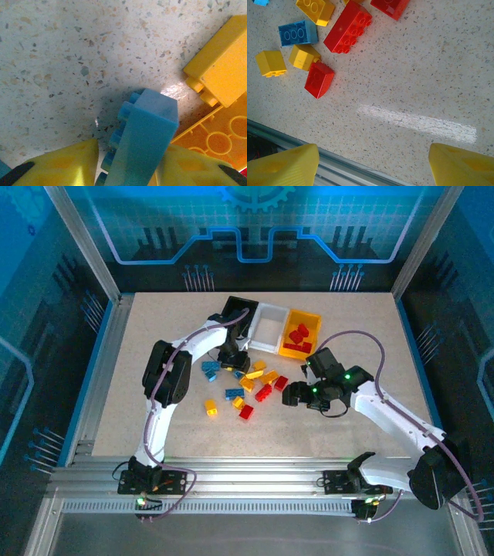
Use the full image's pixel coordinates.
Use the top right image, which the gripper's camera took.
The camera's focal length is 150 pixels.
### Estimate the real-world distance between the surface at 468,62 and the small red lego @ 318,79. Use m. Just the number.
0.197

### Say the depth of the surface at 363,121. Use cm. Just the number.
23.9

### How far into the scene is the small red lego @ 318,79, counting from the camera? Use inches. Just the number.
9.1

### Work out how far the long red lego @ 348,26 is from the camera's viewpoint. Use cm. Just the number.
17.7

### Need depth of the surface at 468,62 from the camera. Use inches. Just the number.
6.3

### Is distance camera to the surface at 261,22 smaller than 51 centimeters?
yep

